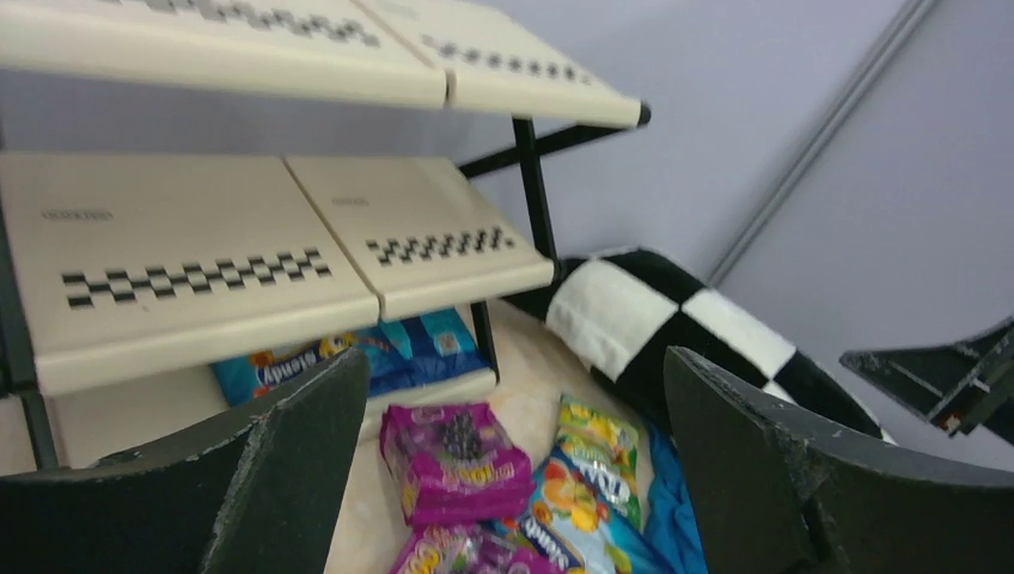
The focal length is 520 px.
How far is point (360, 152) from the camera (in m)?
0.738
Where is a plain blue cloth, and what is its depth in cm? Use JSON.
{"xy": [670, 529], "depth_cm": 63.6}
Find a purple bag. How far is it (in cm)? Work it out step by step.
Pixel: (459, 469)
Endpoints: (389, 467), (526, 456)
Apparent size = √((526 - 389)² + (467 - 456)²) = 137 px
True size ≈ 14.5 cm
Depth = focal length × true size / apparent size = 520 × 14.5 / 137 = 55.0 cm
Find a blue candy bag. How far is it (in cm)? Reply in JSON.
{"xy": [251, 373], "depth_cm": 54.9}
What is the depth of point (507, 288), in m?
0.579
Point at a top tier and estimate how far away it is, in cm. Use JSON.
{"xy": [423, 65], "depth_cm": 35.3}
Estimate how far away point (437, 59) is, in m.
0.377
